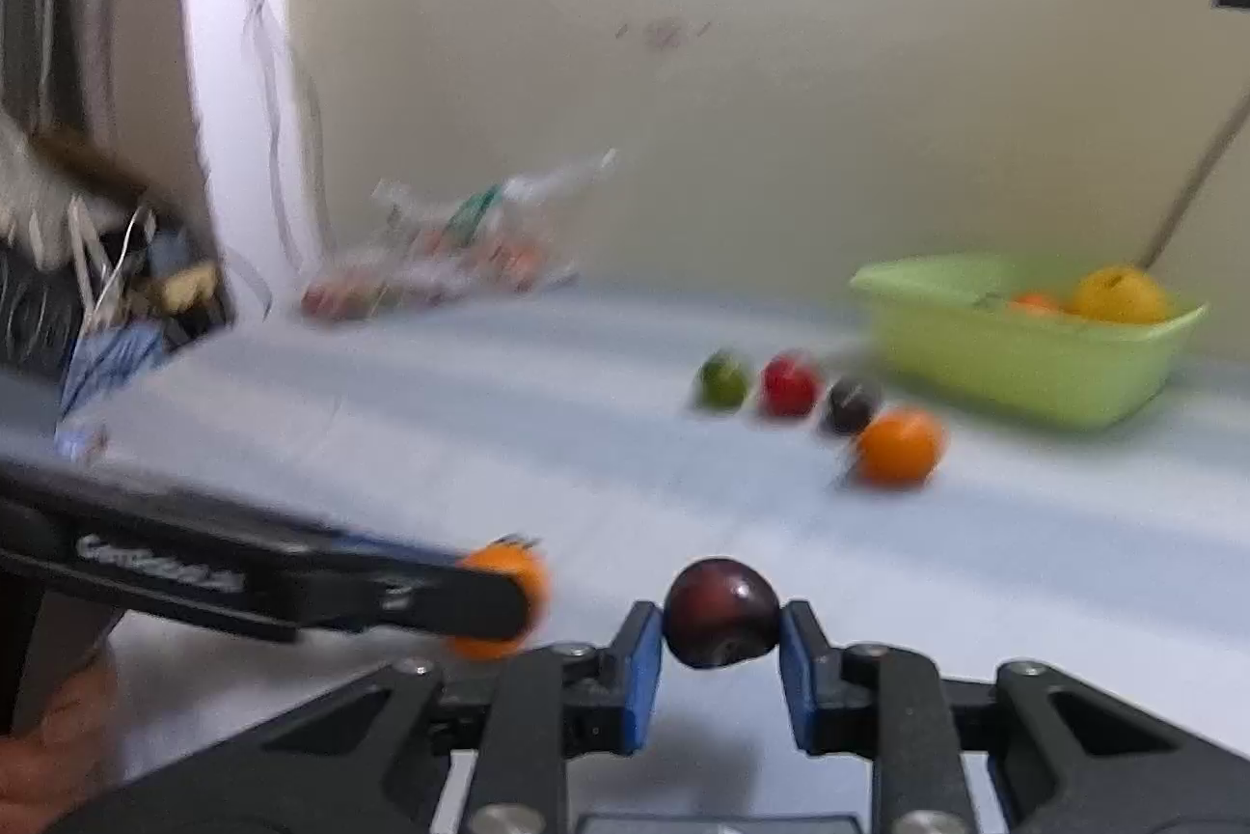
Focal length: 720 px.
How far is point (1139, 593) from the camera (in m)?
0.204
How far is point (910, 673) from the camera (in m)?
0.093
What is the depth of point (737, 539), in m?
0.256
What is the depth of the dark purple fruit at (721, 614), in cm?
14.5
